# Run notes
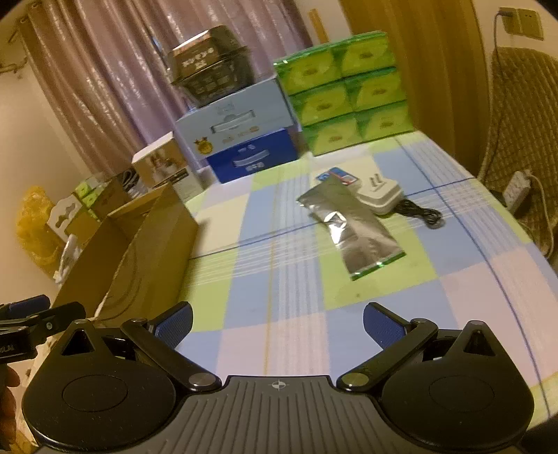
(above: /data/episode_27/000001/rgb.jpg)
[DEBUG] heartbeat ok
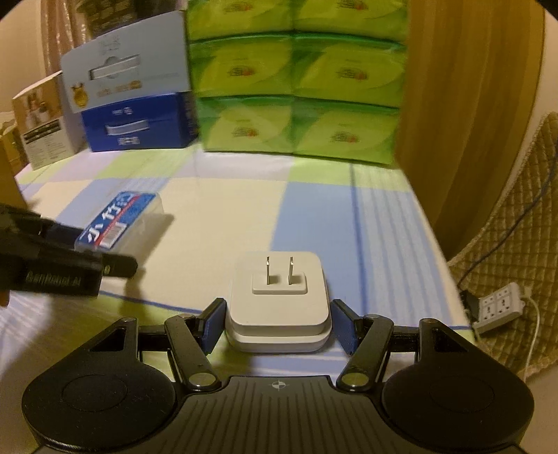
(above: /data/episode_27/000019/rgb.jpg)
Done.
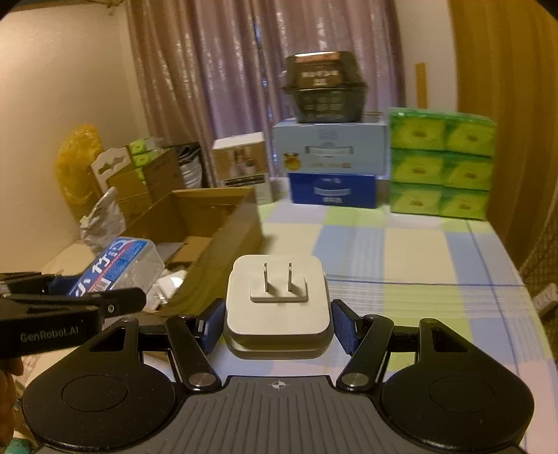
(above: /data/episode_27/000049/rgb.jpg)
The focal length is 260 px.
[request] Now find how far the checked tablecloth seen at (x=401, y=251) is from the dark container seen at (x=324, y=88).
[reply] 39.2 cm
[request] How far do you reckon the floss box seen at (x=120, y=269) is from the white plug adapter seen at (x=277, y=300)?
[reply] 12.6 cm
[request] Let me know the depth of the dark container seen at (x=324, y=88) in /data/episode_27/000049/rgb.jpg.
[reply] 50.4 cm
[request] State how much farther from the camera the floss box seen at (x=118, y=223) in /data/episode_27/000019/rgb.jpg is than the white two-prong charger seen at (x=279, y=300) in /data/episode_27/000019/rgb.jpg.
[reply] 5.9 cm
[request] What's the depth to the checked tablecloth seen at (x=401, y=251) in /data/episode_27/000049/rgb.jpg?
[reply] 48.9 cm
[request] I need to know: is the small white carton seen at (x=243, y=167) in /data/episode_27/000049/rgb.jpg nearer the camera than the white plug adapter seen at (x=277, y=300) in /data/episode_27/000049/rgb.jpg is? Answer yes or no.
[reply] no
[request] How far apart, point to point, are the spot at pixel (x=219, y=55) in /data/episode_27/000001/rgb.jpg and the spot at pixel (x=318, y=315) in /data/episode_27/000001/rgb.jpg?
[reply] 55.7 cm
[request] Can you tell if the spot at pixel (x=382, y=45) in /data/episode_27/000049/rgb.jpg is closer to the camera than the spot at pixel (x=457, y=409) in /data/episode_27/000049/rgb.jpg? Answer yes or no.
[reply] no
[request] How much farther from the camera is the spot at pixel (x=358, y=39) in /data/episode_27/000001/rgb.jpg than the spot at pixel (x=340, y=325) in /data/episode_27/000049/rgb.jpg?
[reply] 30.0 cm
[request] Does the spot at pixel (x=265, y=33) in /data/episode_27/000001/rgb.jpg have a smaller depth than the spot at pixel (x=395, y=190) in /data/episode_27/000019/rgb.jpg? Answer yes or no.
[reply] no
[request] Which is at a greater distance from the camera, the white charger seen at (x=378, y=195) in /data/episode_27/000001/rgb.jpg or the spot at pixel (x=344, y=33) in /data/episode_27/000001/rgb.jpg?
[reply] the spot at pixel (x=344, y=33) in /data/episode_27/000001/rgb.jpg
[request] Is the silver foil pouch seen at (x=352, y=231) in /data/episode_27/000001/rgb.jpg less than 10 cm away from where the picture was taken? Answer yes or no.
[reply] no
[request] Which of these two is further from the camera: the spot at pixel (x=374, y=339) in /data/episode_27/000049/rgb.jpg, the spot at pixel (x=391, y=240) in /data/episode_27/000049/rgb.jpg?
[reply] the spot at pixel (x=391, y=240) in /data/episode_27/000049/rgb.jpg
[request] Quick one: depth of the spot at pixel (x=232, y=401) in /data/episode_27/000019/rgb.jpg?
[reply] 5.0 cm
